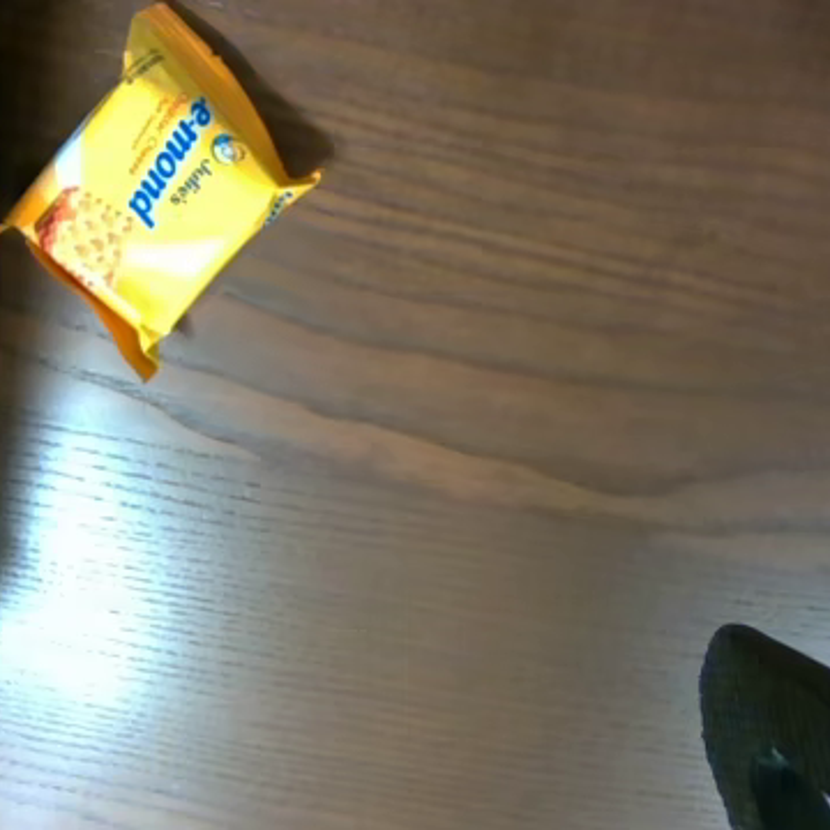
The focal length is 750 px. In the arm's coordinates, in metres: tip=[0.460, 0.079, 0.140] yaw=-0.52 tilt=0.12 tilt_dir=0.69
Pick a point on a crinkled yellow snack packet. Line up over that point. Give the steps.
Crinkled yellow snack packet: pixel (162, 185)
Where the gripper would land: (310, 378)
Offset right in the image ≈ -0.038 m
Offset up in the image ≈ 0.058 m
Image right, in the arm's axes = (cos(yaw), sin(yaw)) = (cos(-0.52), sin(-0.52)) = (0.868, -0.497)
Image up, in the arm's axes = (-sin(yaw), cos(yaw)) = (0.497, 0.868)
Move = offset right × image right + offset up × image up = -0.038 × (0.868, -0.497) + 0.058 × (0.497, 0.868) = (-0.004, 0.069) m
Target = tip + move = (0.460, 0.079) + (-0.004, 0.069) = (0.456, 0.148) m
Length of the move = √((-0.004)² + 0.069²) = 0.069 m
Lined up before the move (within 0.02 m)? 0.069 ≥ 0.02, so no
